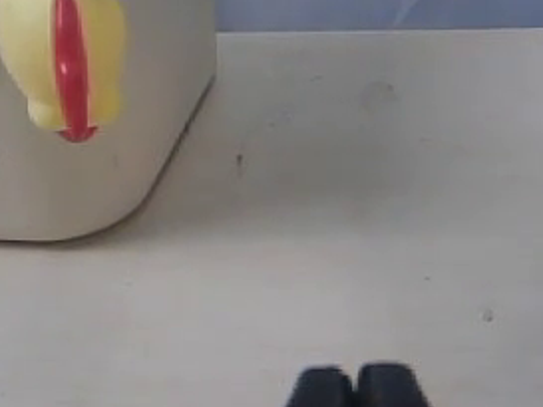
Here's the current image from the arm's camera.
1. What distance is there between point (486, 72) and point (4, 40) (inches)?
approx. 15.4 in
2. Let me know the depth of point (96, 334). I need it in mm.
approx. 435 mm
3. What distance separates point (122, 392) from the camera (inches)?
approx. 15.9 in
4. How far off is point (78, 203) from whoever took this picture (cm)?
approx. 47.9 cm
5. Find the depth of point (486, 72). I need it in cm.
approx. 62.0 cm
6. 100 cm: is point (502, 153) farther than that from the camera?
no
